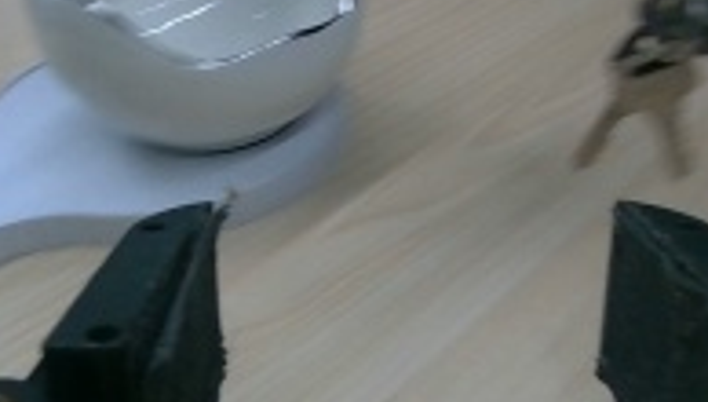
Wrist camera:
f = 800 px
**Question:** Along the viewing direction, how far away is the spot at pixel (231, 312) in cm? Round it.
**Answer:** 28 centimetres.

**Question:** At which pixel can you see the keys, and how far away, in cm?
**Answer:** (640, 104), 25 centimetres

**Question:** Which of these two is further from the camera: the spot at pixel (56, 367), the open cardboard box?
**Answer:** Not in the image.

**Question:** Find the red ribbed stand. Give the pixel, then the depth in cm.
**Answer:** No red ribbed stand in view.

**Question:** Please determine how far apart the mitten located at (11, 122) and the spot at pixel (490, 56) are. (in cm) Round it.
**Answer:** Mitten not found.

